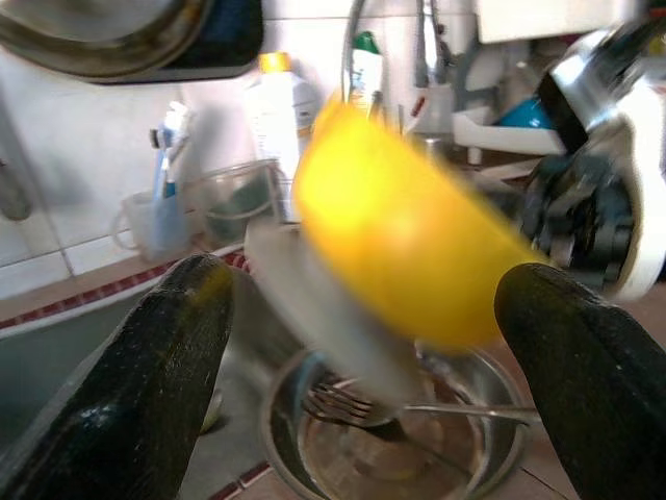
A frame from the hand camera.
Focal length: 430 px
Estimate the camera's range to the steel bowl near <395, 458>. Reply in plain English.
Maybe 24.1 cm.

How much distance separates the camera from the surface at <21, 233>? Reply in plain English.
Approximately 47.8 cm.

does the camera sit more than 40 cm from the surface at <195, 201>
Yes

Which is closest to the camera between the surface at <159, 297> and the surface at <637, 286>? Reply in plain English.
The surface at <159, 297>, it seems.

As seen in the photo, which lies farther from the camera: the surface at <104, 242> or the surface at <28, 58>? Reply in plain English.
The surface at <104, 242>, by depth.

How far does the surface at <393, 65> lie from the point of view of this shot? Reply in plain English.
Close to 75.1 cm.

